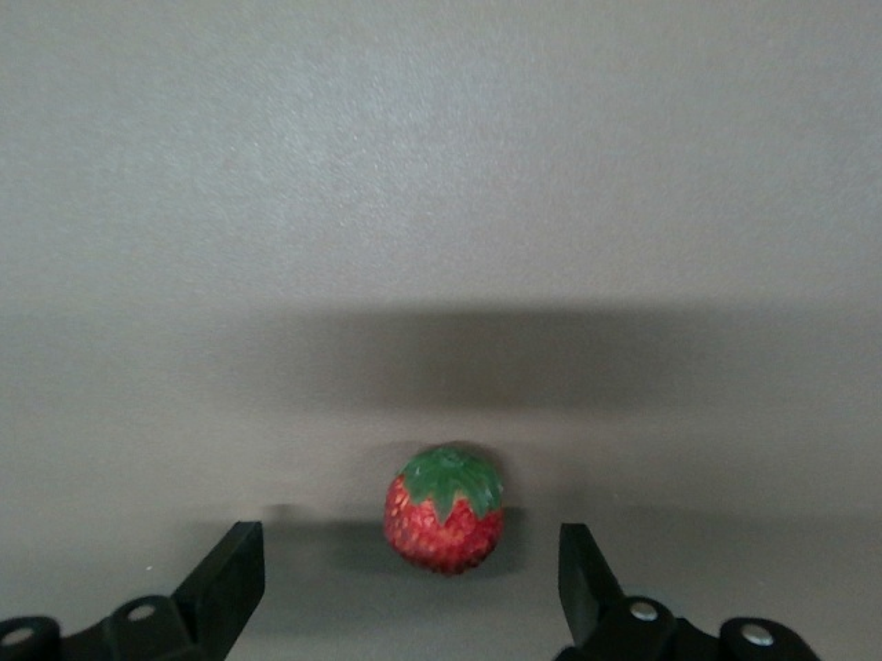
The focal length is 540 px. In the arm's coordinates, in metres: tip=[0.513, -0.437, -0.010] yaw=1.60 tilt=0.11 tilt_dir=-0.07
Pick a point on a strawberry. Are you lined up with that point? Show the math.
Strawberry: at (443, 510)
Going straight down, the gripper lands at: (411, 538)
Gap right in the image: about 0.011 m
Gap up in the image: about 0.021 m
Image right, in the arm's axes = (cos(yaw), sin(yaw)) = (cos(1.60), sin(1.60)) = (-0.029, 1.000)
Image up, in the arm's axes = (-sin(yaw), cos(yaw)) = (-1.000, -0.029)
Move = gap right * image right + gap up * image up = 0.011 * (-0.029, 1.000) + 0.021 * (-1.000, -0.029) = (-0.021, 0.010) m
New position = tip + move = (0.513, -0.437) + (-0.021, 0.010) = (0.492, -0.427) m
Length of the move = sqrt((-0.021)^2 + 0.010^2) = 0.023 m
Lined up (within 0.02 m)? 0.023 >= 0.02, so no
